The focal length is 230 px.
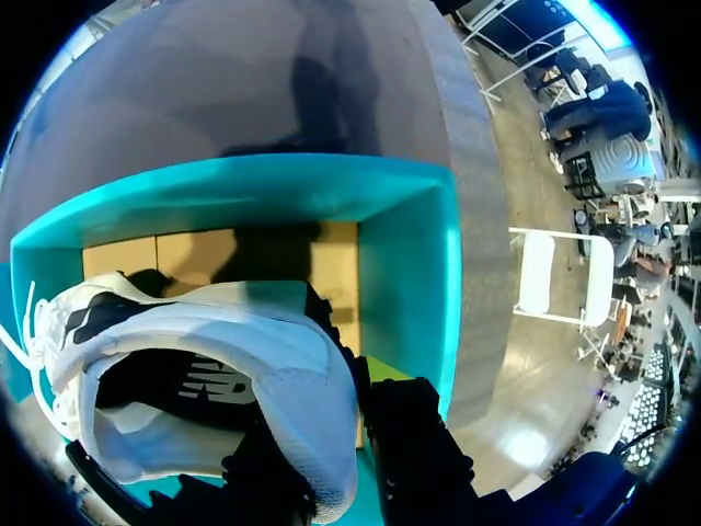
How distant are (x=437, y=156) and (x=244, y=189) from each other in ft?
0.81

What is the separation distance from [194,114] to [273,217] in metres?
0.18

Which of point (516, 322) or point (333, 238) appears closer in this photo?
point (333, 238)

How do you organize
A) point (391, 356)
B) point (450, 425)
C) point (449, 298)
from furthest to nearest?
point (450, 425), point (391, 356), point (449, 298)

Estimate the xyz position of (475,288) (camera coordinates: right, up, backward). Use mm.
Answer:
(168, -27, -274)

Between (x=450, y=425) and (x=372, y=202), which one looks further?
(x=450, y=425)

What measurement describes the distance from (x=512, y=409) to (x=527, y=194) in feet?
6.33

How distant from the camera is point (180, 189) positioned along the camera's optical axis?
7.5 centimetres

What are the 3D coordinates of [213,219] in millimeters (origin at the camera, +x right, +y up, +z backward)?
(-102, 37, -151)

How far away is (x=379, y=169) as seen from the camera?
0.09 metres

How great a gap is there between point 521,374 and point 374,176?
226.6cm

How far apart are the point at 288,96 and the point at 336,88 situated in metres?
0.06

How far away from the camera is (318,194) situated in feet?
0.38

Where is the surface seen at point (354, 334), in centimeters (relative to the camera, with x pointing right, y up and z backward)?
(0.6, -6.7, -22.9)

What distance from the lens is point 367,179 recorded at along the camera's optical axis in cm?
9.3

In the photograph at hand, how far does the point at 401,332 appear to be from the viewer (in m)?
0.14

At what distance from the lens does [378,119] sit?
9.04 inches

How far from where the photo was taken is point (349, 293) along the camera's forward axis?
0.742ft

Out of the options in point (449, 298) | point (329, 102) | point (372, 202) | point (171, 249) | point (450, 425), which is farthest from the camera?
point (450, 425)

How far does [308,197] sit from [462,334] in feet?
0.86

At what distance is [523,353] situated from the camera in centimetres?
143.5

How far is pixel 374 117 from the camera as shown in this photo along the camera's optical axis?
0.23 meters

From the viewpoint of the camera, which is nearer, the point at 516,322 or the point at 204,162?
the point at 204,162
